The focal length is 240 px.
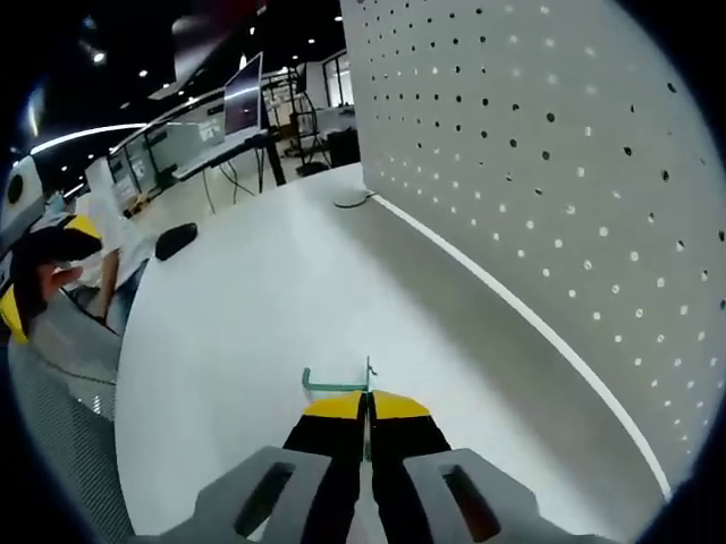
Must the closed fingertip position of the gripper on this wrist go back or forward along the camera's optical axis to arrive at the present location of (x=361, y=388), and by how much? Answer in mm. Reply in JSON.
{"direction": "forward", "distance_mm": 18}

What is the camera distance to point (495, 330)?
0.165 m

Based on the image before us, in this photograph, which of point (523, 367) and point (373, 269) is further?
point (373, 269)

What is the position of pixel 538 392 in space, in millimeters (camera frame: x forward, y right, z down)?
(122, 119, 78)

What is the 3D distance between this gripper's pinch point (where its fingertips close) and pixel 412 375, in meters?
0.031

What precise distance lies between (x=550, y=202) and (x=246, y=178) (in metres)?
3.854

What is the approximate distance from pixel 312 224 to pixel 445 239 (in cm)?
17.3

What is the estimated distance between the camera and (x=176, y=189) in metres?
4.194

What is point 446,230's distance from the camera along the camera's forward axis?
0.228m

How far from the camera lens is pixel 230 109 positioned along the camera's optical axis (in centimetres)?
55.4

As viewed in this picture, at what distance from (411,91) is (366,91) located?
0.293 feet

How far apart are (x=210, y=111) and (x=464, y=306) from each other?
20.899ft

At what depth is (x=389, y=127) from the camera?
0.228m

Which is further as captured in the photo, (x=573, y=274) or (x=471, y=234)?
(x=471, y=234)

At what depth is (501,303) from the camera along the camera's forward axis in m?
0.182

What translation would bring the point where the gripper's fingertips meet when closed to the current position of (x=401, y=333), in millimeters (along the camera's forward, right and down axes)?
(48, 14, -15)

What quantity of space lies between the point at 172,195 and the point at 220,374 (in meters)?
6.163

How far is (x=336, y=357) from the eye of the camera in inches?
6.57

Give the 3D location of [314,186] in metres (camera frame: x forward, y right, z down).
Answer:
(0.419, -0.098, -0.177)

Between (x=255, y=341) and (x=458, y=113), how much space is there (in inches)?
9.74

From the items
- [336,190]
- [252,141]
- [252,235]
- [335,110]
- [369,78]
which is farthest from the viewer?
[335,110]

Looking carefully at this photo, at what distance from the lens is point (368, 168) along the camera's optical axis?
31.9cm

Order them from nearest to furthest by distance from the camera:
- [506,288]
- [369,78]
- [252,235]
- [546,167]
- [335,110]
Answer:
[546,167]
[506,288]
[369,78]
[252,235]
[335,110]

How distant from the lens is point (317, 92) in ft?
13.348

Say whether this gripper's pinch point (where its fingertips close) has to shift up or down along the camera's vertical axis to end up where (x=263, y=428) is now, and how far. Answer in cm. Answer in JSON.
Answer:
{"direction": "down", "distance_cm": 4.5}

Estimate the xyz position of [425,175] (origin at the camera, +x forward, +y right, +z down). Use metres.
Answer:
(0.217, 0.059, -0.105)
